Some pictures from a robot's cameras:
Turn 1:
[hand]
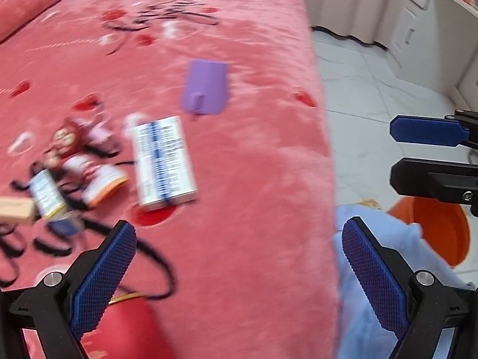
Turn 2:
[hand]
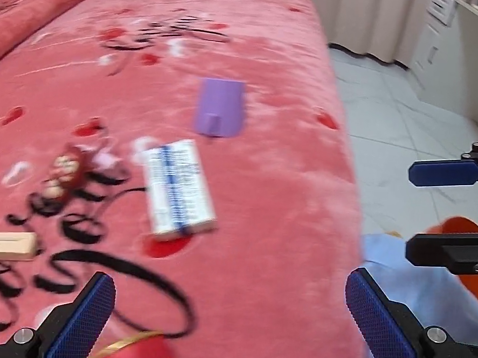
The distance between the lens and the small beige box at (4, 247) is 9.7 inches.
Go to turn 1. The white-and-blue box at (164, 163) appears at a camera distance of 11.1 inches.
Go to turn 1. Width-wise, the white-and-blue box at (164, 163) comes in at 2.4 inches.
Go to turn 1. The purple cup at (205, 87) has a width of 2.5 inches.
